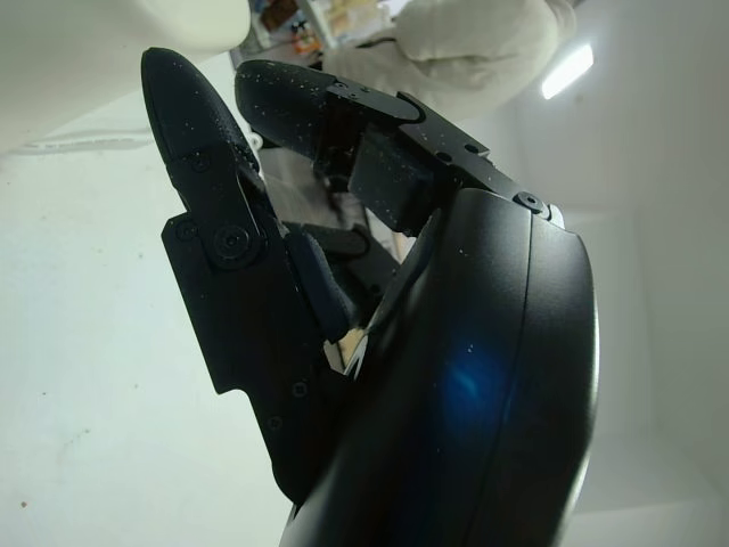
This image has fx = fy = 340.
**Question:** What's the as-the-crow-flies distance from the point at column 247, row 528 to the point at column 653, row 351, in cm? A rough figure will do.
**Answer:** Around 295 cm.

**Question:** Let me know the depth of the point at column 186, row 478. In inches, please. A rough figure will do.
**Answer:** Around 12 in.

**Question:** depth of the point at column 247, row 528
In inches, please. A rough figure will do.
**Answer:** Around 14 in.

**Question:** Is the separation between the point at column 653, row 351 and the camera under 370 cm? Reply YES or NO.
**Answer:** YES.

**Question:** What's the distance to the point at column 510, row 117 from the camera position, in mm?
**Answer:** Around 2646 mm.

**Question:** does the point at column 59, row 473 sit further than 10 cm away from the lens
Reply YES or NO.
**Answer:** YES.

